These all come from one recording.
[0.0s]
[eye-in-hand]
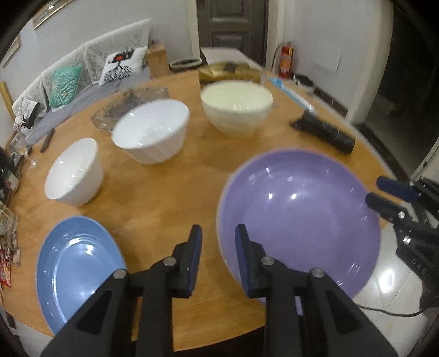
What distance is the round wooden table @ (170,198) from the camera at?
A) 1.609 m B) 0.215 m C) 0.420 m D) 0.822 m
B)
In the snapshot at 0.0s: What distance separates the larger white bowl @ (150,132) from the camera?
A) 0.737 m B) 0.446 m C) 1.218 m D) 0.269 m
D)
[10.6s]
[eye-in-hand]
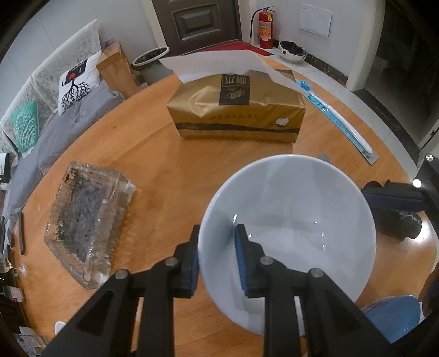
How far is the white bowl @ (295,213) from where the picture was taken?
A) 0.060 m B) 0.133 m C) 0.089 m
B)
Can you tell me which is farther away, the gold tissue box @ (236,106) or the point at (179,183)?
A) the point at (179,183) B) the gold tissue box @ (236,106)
A)
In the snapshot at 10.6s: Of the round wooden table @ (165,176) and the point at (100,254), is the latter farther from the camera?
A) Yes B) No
B)
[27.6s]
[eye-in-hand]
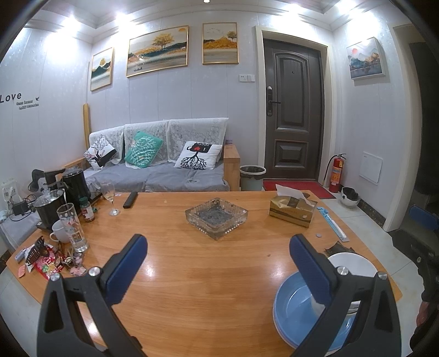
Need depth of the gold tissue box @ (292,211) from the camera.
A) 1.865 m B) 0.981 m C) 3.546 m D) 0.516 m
D)
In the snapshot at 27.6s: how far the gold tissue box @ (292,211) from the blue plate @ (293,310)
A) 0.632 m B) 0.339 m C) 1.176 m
B)
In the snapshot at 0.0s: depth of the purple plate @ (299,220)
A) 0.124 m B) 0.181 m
B)
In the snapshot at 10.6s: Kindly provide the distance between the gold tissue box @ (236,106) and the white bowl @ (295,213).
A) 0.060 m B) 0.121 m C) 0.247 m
B)
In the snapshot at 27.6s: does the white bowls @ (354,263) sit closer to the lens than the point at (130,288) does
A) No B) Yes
B)
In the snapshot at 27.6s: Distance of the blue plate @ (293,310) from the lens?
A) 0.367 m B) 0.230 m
B)
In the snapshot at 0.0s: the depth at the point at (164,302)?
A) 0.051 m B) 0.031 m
A)
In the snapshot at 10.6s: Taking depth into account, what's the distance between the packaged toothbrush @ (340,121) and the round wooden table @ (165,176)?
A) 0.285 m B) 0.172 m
A)
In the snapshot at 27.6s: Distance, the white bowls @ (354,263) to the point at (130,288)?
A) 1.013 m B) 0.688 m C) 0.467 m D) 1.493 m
C)
